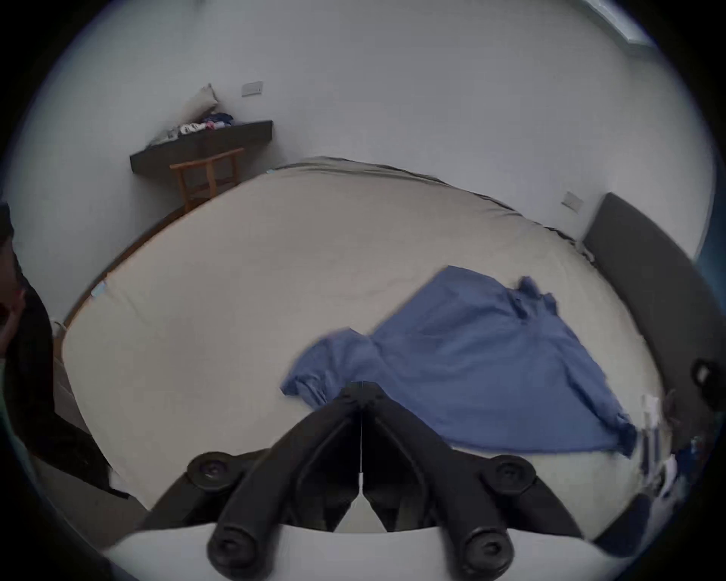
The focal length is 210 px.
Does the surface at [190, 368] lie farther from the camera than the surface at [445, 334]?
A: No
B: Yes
A
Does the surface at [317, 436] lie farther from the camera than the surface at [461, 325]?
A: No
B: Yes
A
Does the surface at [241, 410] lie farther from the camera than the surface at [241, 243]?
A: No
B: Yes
A
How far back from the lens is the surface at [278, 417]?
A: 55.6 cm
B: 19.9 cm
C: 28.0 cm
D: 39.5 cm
B
